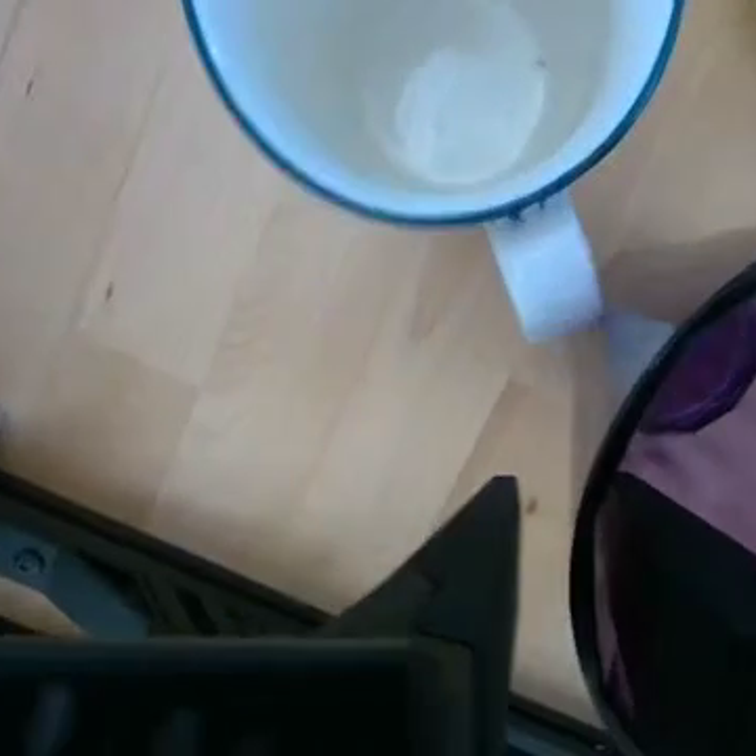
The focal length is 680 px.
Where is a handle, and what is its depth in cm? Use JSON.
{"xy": [542, 250], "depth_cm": 12.9}
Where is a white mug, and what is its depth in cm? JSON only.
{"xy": [435, 108], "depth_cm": 21.4}
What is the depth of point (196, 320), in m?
0.23
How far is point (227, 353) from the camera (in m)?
0.23
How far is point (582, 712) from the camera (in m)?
0.26
